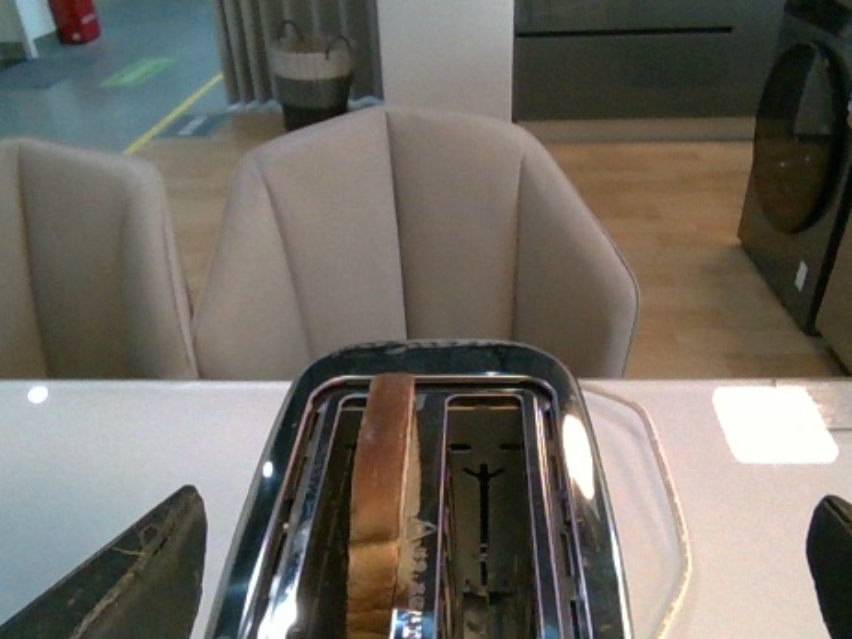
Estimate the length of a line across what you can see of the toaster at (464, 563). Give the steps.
Real span ≈ 15.3 cm
Edges: (227, 563), (621, 563)
Span in the image = 621 - 227 = 394 px
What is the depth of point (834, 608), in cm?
9.3
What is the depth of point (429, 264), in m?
0.888
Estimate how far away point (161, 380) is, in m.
0.728
